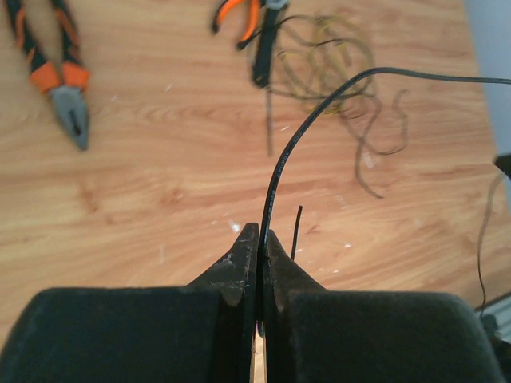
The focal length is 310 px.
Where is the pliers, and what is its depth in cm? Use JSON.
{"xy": [66, 95], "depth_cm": 31.8}
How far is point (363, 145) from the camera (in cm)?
50.5
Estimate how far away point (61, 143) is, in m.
0.324
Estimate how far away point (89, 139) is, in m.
0.336
